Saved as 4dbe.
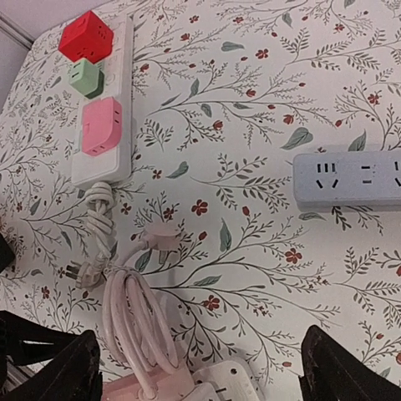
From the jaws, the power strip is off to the left as seen in the photo.
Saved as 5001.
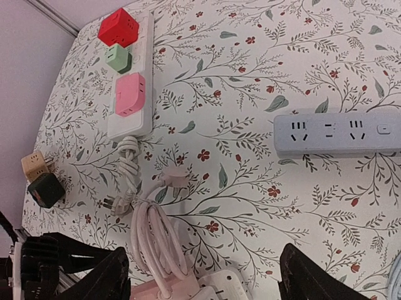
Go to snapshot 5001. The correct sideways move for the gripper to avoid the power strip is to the right.
